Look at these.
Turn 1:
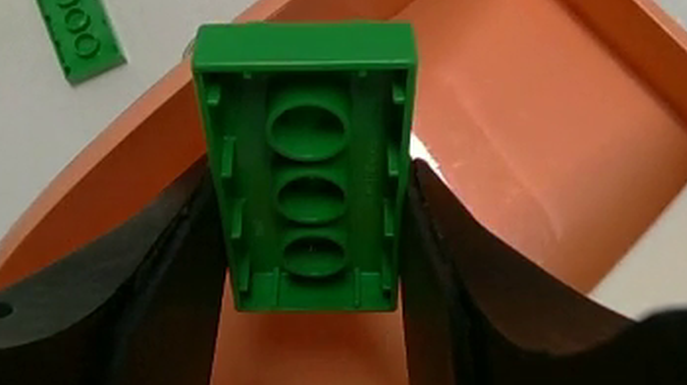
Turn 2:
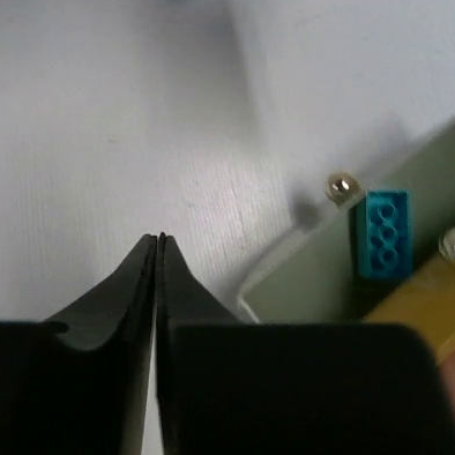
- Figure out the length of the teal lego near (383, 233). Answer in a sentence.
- The physical length of the teal lego near (383, 233) comes to roughly 5.7 cm.
